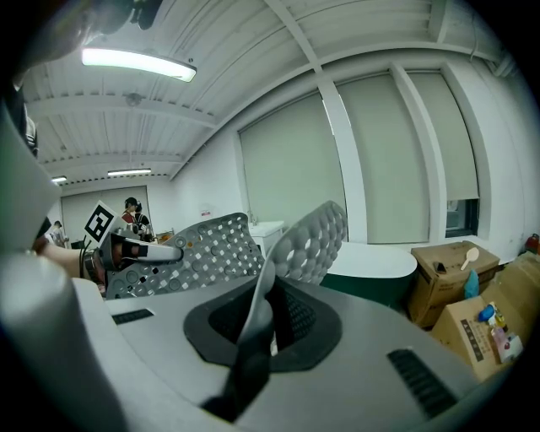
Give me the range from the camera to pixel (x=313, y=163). About 154.4 cm.
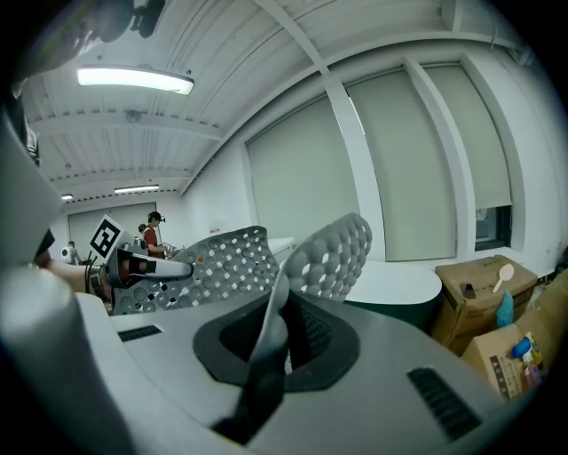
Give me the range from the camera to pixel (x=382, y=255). About 113.4 cm.
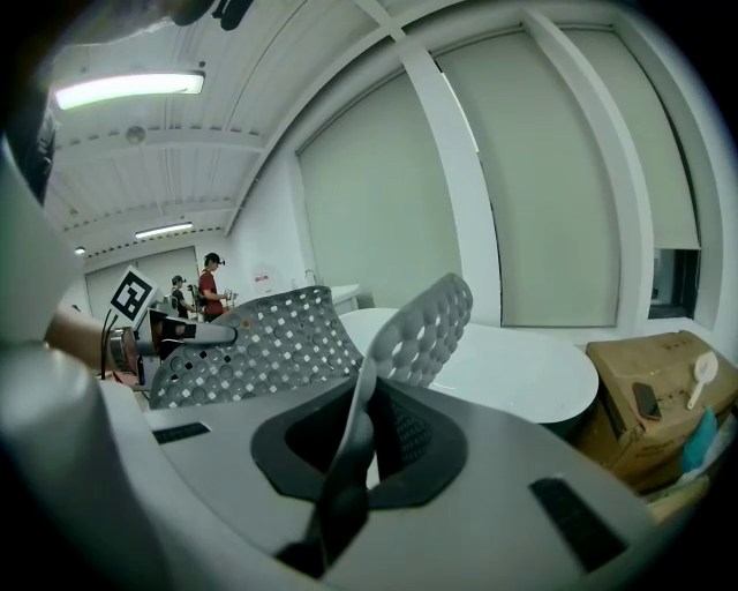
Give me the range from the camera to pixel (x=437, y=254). About 113.7 cm.
